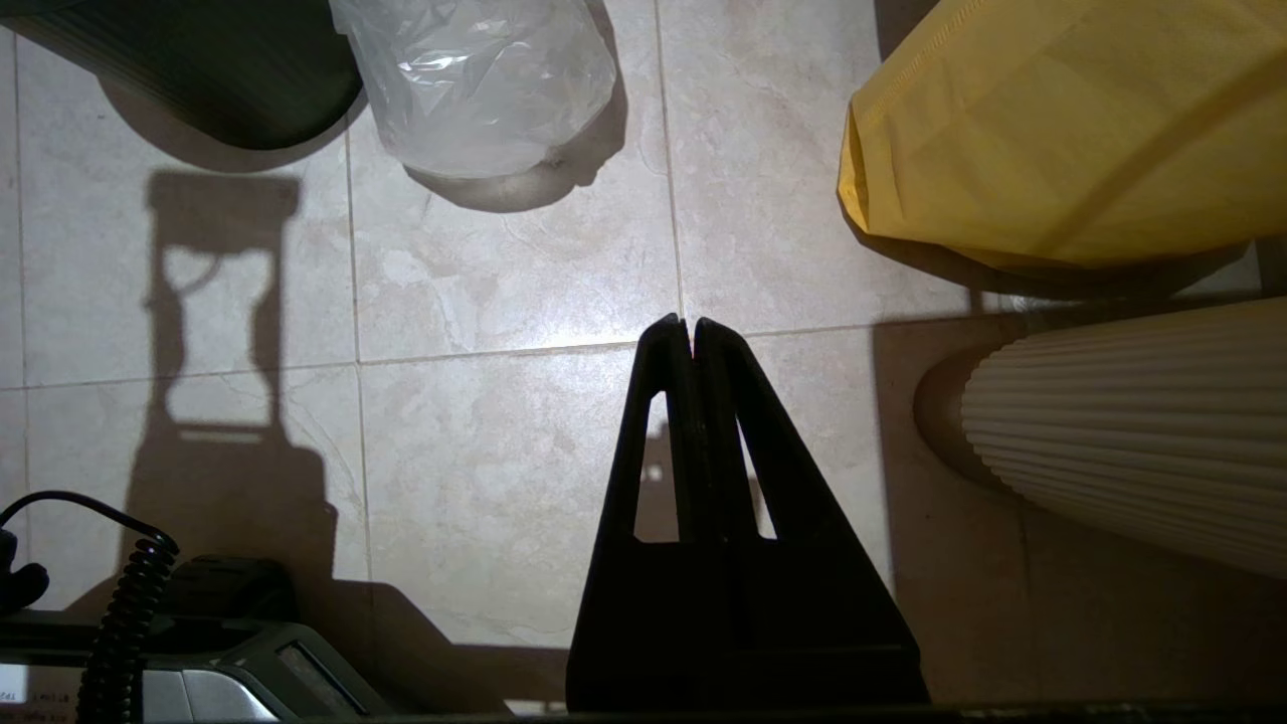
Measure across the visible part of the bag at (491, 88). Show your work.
Actual size ≈ 17.5 cm
Edge pixels: (366, 88), (611, 88)
Size in pixels = 611 - 366 = 245 px
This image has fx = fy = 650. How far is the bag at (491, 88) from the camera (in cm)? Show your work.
Depth = focal length * actual size / size in pixels = 650 * 17.5 / 245 = 46.4 cm
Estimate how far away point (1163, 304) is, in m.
0.615
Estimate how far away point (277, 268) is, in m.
0.609
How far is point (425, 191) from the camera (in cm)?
61.5
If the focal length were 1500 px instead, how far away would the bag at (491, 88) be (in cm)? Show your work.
Depth = focal length * actual size / size in pixels = 1500 * 17.5 / 245 = 107.1 cm
